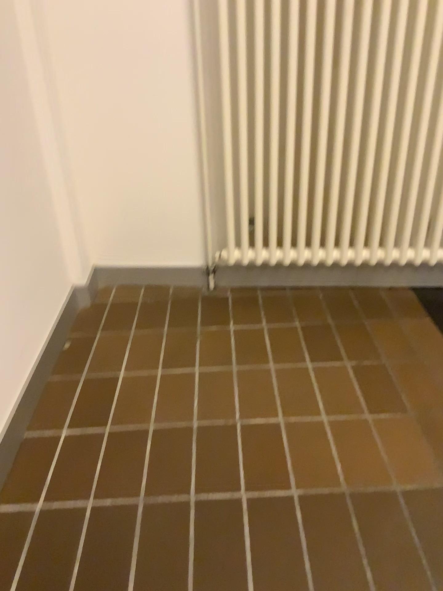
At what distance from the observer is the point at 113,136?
5.18ft

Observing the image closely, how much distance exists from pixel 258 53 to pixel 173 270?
783mm

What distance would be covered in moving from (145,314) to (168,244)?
0.29 m

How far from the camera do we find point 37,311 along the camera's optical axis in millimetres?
1311

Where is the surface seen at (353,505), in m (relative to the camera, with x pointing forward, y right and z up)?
(0.96, 0.26, -0.41)

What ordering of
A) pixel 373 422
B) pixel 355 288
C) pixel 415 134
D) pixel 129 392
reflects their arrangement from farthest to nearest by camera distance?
1. pixel 355 288
2. pixel 415 134
3. pixel 129 392
4. pixel 373 422

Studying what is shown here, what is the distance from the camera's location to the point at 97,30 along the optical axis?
1428 mm

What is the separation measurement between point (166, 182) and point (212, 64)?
0.39 m

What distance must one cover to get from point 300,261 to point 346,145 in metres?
0.39

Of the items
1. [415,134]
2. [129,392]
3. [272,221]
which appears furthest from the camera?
[272,221]

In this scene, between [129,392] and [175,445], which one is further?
[129,392]

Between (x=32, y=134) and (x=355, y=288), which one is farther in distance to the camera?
(x=355, y=288)

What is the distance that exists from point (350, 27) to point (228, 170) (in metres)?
0.52

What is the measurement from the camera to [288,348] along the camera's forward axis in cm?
143

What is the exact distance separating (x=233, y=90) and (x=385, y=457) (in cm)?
105

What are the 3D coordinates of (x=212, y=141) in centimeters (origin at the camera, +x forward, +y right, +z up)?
(155, -3, 48)

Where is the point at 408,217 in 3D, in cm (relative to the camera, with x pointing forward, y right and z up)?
(154, 58, 24)

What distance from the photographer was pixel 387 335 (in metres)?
1.47

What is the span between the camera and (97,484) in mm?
1032

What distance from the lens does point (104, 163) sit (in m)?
1.63

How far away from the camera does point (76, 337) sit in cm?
151

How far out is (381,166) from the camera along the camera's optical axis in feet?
4.89

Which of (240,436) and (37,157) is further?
(37,157)
